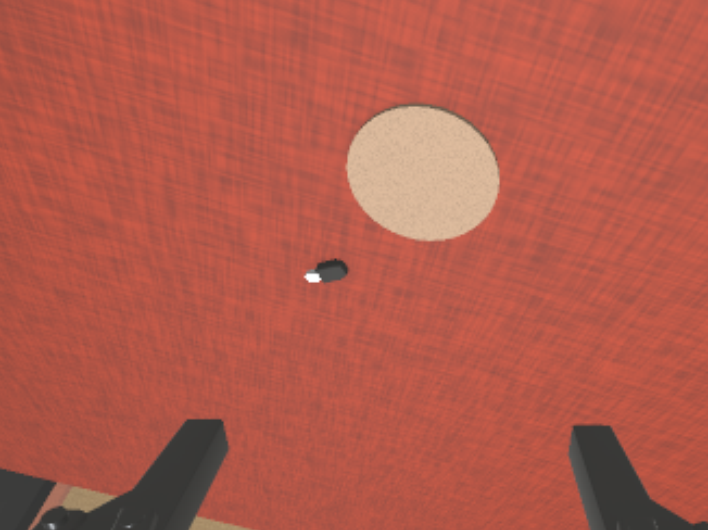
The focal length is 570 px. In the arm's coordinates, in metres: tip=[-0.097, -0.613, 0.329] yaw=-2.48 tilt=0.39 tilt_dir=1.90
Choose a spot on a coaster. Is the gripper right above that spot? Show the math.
Coaster: pixel (422, 172)
Going straight down, the gripper lands at: (486, 21)
Offset right in the image: about -0.034 m
Offset up in the image: about -0.091 m
Image right, in the arm's axes = (cos(yaw), sin(yaw)) = (cos(-2.48), sin(-2.48)) = (-0.789, -0.614)
Image up, in the arm's axes = (-sin(yaw), cos(yaw)) = (0.614, -0.789)
Move = offset right * image right + offset up * image up = -0.034 * (-0.789, -0.614) + (-0.091) * (0.614, -0.789) = (-0.029, 0.093) m
Goal = tip + move = (-0.097, -0.613) + (-0.029, 0.093) = (-0.126, -0.520) m
Length of the move = sqrt((-0.029)^2 + 0.093^2) = 0.097 m
Lined up (within 0.02 m)? 0.097 >= 0.02, so no
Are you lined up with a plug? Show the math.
Plug: pixel (329, 272)
Going straight down, the gripper lands at: (486, 21)
Offset right in the image: about -0.108 m
Offset up in the image: about -0.182 m
Image right, in the arm's axes = (cos(yaw), sin(yaw)) = (cos(-2.48), sin(-2.48)) = (-0.789, -0.614)
Image up, in the arm's axes = (-sin(yaw), cos(yaw)) = (0.614, -0.789)
Move = offset right * image right + offset up * image up = -0.108 * (-0.789, -0.614) + (-0.182) * (0.614, -0.789) = (-0.027, 0.210) m
Goal = tip + move = (-0.097, -0.613) + (-0.027, 0.210) = (-0.124, -0.403) m
Length of the move = sqrt((-0.027)^2 + 0.210^2) = 0.212 m
Lined up (within 0.02 m)? 0.212 >= 0.02, so no
